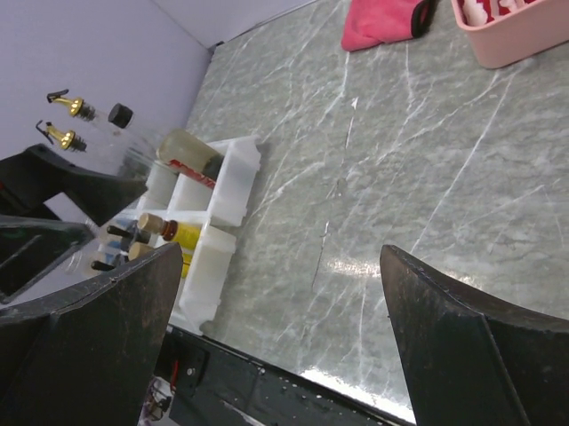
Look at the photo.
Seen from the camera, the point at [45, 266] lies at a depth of 10.2 inches.
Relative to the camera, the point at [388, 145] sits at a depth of 19.5 inches.
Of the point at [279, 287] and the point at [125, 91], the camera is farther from the point at [125, 91].
